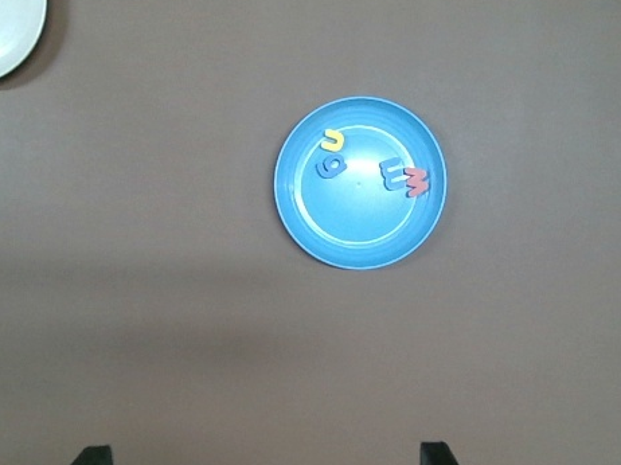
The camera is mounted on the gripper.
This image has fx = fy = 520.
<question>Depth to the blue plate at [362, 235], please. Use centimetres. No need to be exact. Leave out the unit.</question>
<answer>63</answer>
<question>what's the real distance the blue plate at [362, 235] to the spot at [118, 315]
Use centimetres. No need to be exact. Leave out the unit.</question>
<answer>32</answer>
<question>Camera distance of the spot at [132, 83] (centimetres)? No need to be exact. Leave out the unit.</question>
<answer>62</answer>
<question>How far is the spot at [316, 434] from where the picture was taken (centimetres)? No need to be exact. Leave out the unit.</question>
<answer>65</answer>
